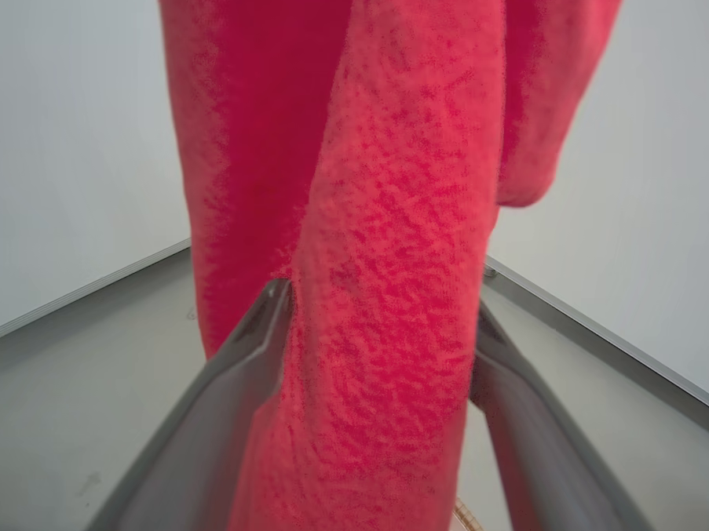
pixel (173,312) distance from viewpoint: 62 cm.
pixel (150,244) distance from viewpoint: 58 cm.
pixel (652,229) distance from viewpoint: 49 cm.
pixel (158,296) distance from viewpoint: 64 cm.
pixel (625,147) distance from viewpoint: 46 cm.
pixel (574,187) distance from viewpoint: 53 cm.
